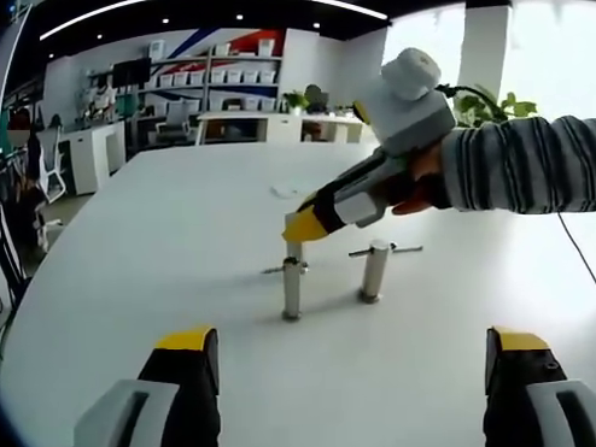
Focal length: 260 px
[request] Tell me whether pixel (183, 80) is closer to the camera than pixel (191, 319).
[reply] no
[request] pixel (479, 105) or pixel (158, 129) nearer to camera
[reply] pixel (479, 105)
[request] depth check: pixel (356, 76) vs pixel (370, 227), which is farther
[reply] pixel (356, 76)
[request] what is distance of pixel (315, 27) to the camera
Measure in cm.
[reply] 443 cm
